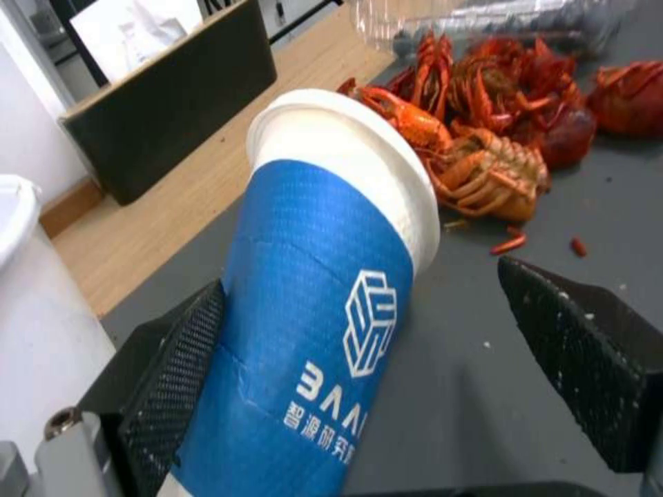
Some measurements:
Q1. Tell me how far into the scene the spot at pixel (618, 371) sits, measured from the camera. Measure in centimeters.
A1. 7.0

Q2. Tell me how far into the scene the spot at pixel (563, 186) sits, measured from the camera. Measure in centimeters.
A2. 18.1

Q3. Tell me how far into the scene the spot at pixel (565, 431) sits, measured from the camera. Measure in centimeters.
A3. 11.8

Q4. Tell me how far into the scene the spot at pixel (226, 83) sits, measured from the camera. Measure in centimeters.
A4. 39.3

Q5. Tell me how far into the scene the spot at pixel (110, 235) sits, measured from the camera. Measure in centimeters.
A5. 33.3

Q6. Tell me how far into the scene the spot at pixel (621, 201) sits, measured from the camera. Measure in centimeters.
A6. 16.3

